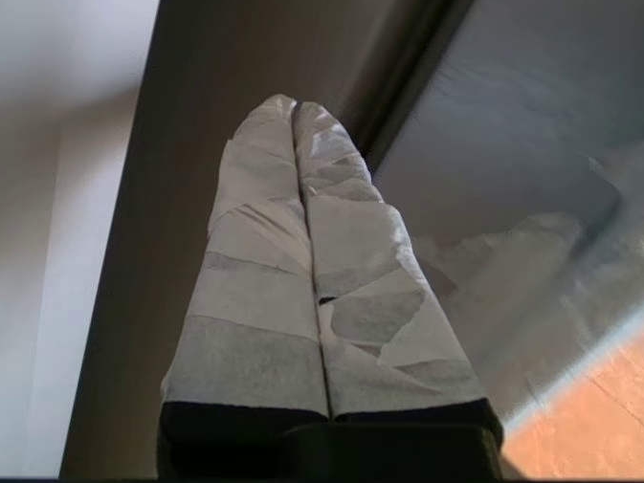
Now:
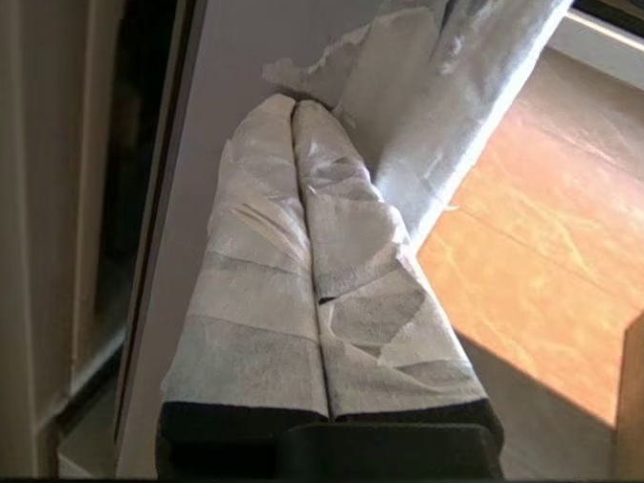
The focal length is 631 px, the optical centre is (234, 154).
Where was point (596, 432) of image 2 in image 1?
out of view
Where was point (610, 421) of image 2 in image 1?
out of view
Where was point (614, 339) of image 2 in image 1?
out of view
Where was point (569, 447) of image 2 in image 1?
out of view
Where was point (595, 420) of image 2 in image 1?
out of view
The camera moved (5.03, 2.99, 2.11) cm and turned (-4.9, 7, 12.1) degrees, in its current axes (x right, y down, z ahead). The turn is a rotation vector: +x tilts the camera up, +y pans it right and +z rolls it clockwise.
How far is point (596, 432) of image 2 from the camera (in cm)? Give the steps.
Same point in image 1: out of view, so can't triangulate
Estimated depth ≈ 120.3 cm
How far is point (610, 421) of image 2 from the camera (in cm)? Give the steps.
Same point in image 1: out of view, so can't triangulate
Estimated depth ≈ 122.3 cm
